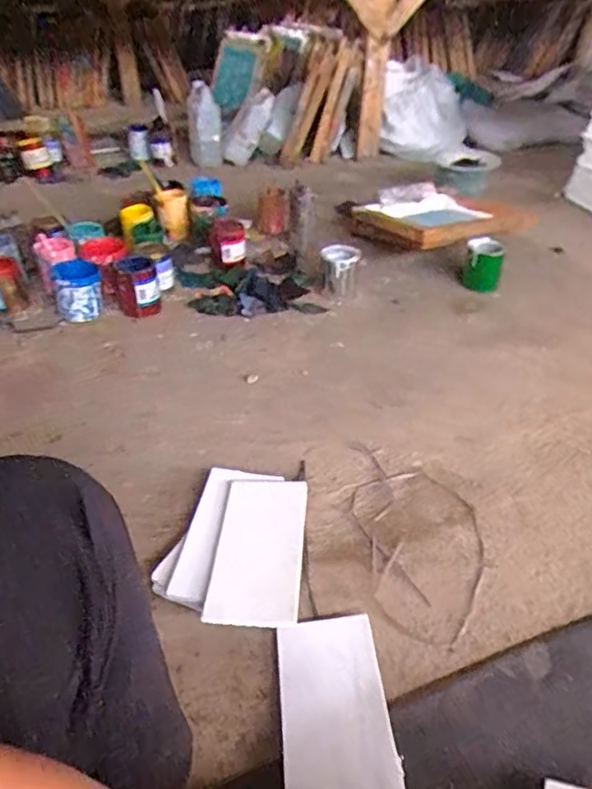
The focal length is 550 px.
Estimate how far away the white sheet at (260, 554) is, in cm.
91.1
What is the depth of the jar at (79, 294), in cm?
150.3
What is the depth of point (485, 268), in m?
1.555
